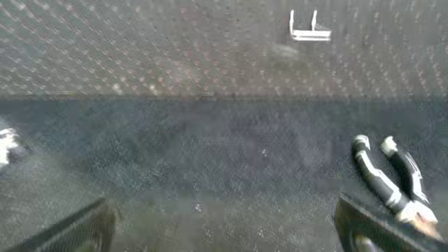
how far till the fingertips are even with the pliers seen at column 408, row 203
108 mm

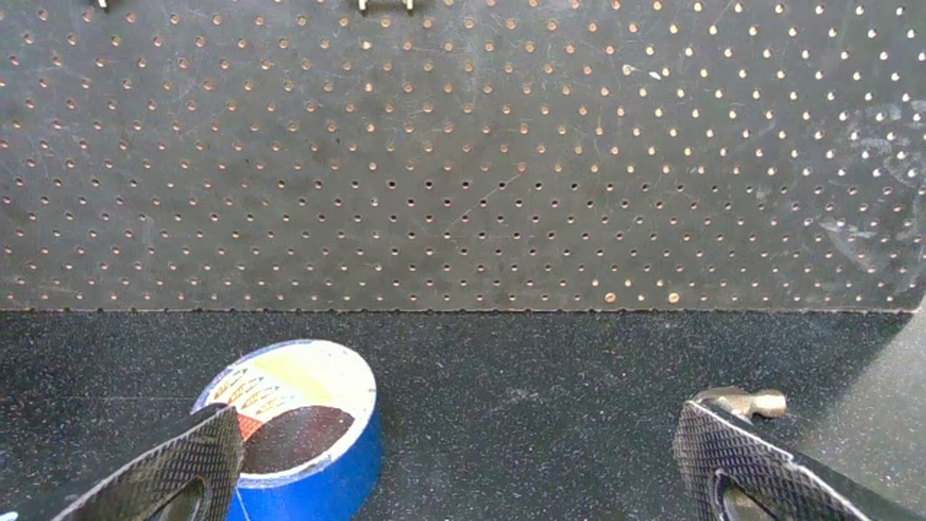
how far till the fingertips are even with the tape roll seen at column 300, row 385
131 mm

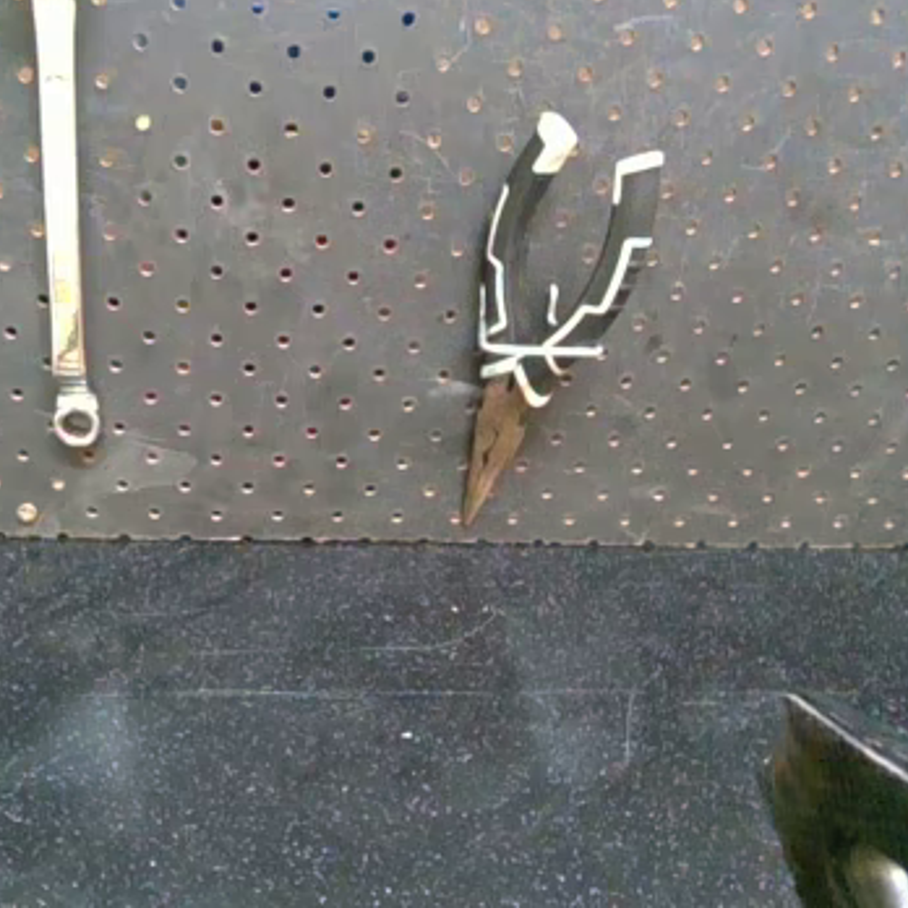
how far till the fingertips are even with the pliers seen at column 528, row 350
242 mm

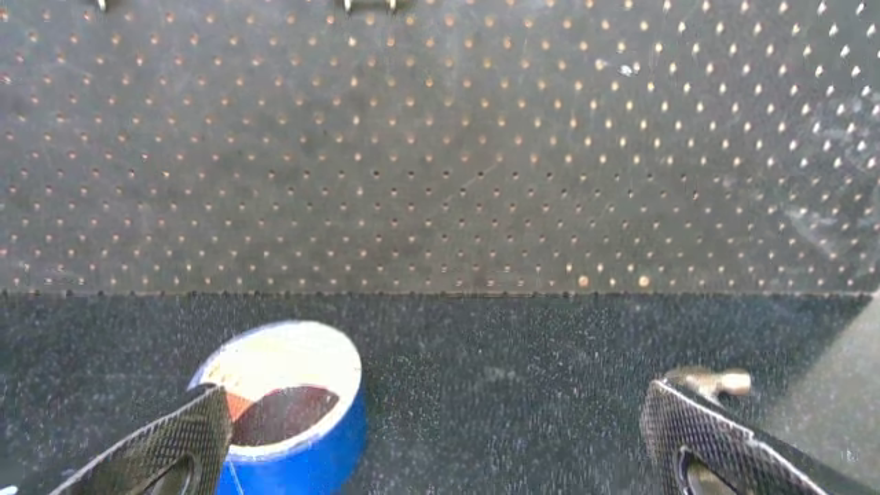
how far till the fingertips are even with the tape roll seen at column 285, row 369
131 mm

